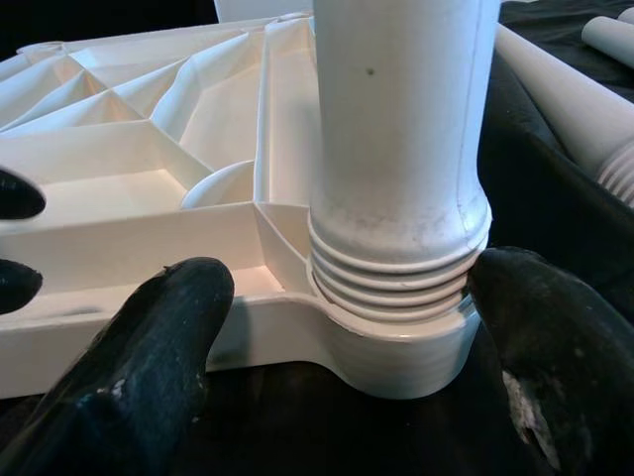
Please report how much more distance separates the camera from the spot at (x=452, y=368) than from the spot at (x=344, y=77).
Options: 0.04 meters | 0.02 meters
0.04 meters
